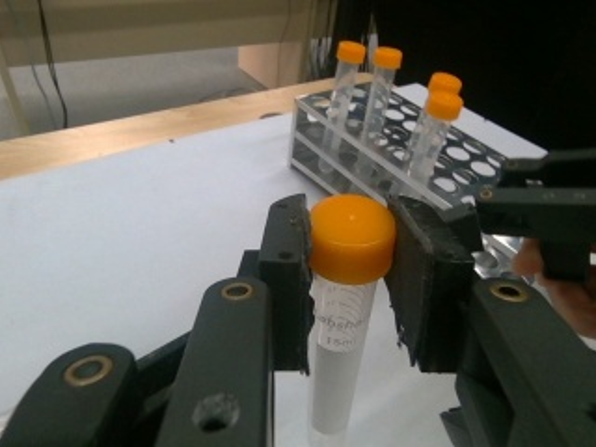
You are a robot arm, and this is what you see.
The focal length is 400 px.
Estimate the distance from the camera to the point at x=436, y=153.
a. 0.06 meters
b. 0.27 meters
c. 0.58 meters
d. 0.13 meters
b
What's the camera depth reading for the point at x=53, y=351?
a. 0.05 meters
b. 0.11 meters
c. 0.23 meters
d. 0.03 meters
c
The point at x=38, y=220 — depth?
a. 0.07 meters
b. 0.31 meters
c. 0.15 meters
b
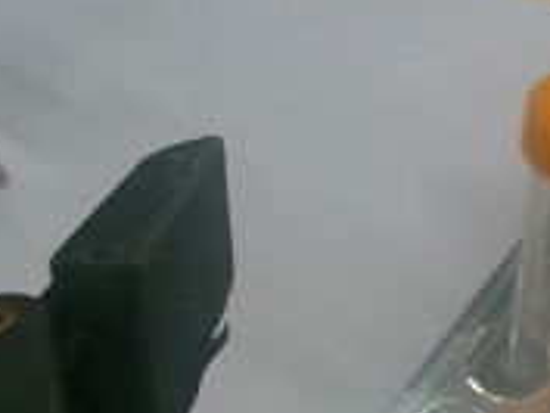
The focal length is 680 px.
Estimate the distance from the camera to the point at x=340, y=389.
a. 0.22 meters
b. 0.39 meters
a
What's the camera depth reading for the point at x=138, y=13?
a. 0.76 meters
b. 0.20 meters
c. 0.39 meters
c
The point at x=299, y=60 — depth?
a. 0.17 meters
b. 0.49 meters
c. 0.24 meters
d. 0.34 meters
d
